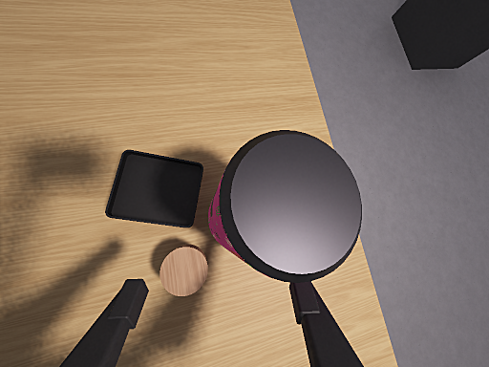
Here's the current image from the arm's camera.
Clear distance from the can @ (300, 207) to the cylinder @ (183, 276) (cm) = 1.5
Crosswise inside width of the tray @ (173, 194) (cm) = 5.8
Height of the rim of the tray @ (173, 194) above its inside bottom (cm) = 0.8
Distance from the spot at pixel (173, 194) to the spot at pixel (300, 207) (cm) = 13.9
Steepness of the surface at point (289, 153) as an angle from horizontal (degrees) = 0
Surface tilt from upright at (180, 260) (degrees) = 90
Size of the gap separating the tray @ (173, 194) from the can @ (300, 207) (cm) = 1.2
